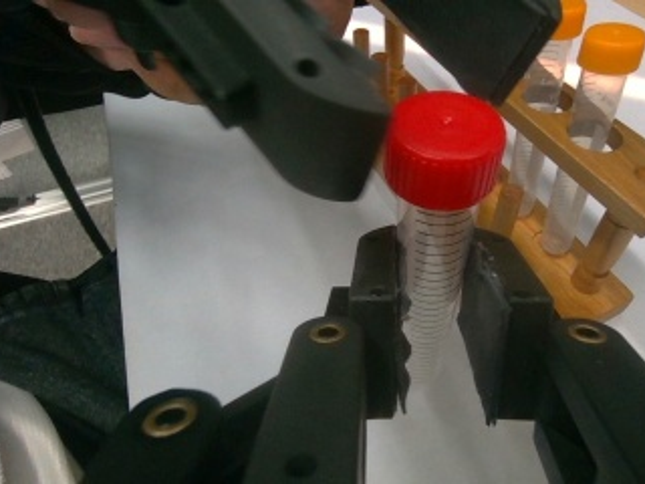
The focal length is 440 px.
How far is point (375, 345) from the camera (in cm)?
7.5
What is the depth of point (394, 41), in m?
0.304
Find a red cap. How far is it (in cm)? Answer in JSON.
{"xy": [446, 128], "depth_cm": 6.1}
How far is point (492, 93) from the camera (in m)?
0.093
